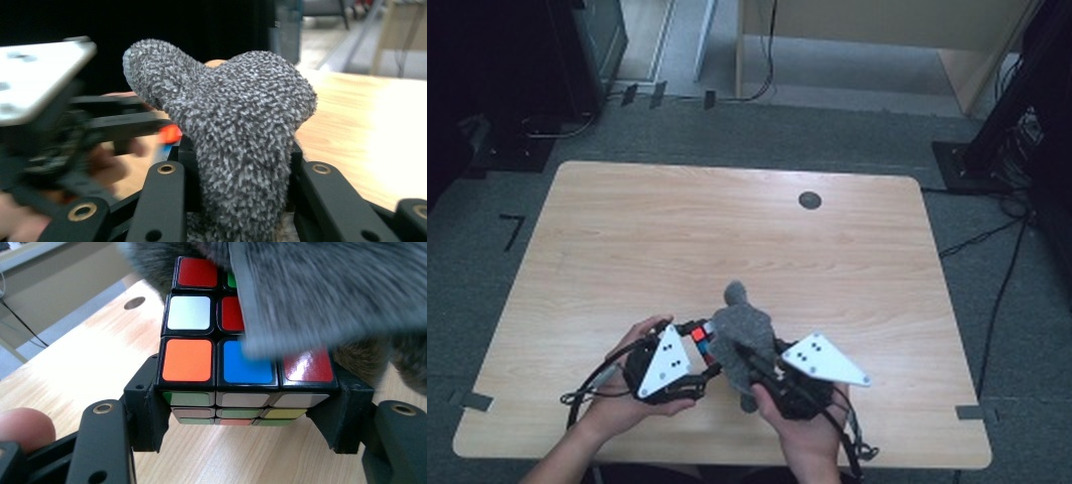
1. Guess how far pixel (41, 225) is from the lens. Use millimeters. No need to be exact.
120
2. Is pixel (37, 131) less than 57 mm from the camera?
nope
3. How far is the grey fuzzy cloth at (236, 116) from where the picture was taken, in millimeters? No need to be exact.
72
